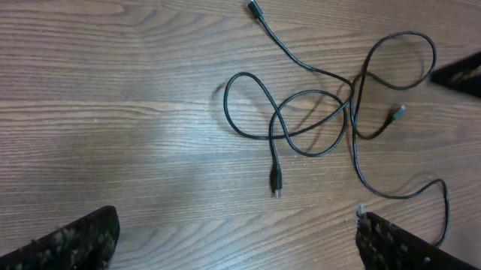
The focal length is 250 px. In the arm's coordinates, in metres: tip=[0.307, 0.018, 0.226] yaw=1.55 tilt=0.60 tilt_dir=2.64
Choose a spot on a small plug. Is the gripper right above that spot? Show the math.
Small plug: pixel (276, 173)
Where the gripper would land: (186, 171)
Error right in the picture ~ 0.126 m
Error up in the picture ~ -0.003 m
Picture right, in the arm's axes = (cos(yaw), sin(yaw)) = (cos(1.55), sin(1.55)) = (0.021, 1.000)
Picture up, in the arm's axes = (-sin(yaw), cos(yaw)) = (-1.000, 0.021)
Move = error right * picture right + error up * picture up = 0.126 * (0.021, 1.000) + (-0.003) * (-1.000, 0.021) = (0.006, 0.126) m
Goal = tip + move = (0.307, 0.018) + (0.006, 0.126) = (0.313, 0.144) m
Length of the move = sqrt(0.006**2 + 0.126**2) = 0.126 m
Lined up (within 0.02 m)? 0.126 >= 0.02, so no
